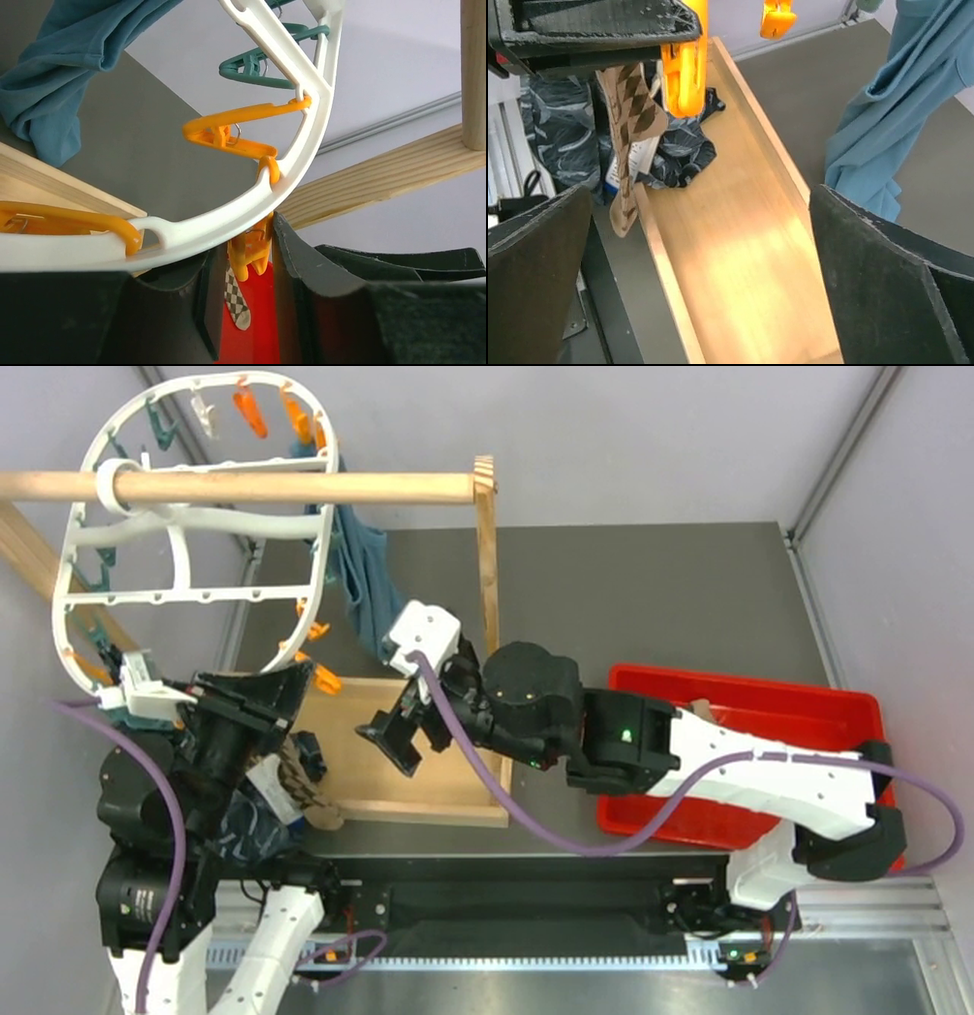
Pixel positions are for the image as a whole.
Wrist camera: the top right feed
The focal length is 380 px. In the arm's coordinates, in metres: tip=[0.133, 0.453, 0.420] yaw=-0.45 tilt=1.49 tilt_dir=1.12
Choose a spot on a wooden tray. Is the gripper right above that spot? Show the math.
Wooden tray: at (739, 234)
Spot straight below the gripper: (680, 334)
Error right in the image ≈ 0.080 m
Error up in the image ≈ 0.140 m
Image right, in the arm's axes = (cos(yaw), sin(yaw)) = (cos(-0.45), sin(-0.45)) = (0.900, -0.435)
Image up, in the arm's axes = (-sin(yaw), cos(yaw)) = (0.435, 0.900)
Move = error right × image right + error up × image up = 0.080 × (0.900, -0.435) + 0.140 × (0.435, 0.900) = (0.133, 0.091) m
Target = tip + move = (0.133, 0.453) + (0.133, 0.091) = (0.266, 0.544) m
Distance to move = √(0.133² + 0.091²) = 0.161 m
Lined up (within 0.02 m)? 0.161 ≥ 0.02, so no
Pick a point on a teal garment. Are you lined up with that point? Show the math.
Teal garment: at (913, 70)
Spot straight below the gripper: (680, 334)
Error right in the image ≈ 0.224 m
Error up in the image ≈ 0.213 m
Image right, in the arm's axes = (cos(yaw), sin(yaw)) = (cos(-0.45), sin(-0.45)) = (0.900, -0.435)
Image up, in the arm's axes = (-sin(yaw), cos(yaw)) = (0.435, 0.900)
Move = error right × image right + error up × image up = 0.224 × (0.900, -0.435) + 0.213 × (0.435, 0.900) = (0.294, 0.094) m
Target = tip + move = (0.133, 0.453) + (0.294, 0.094) = (0.427, 0.547) m
Distance to move = √(0.294² + 0.094²) = 0.309 m
Lined up (within 0.02 m)? 0.309 ≥ 0.02, so no
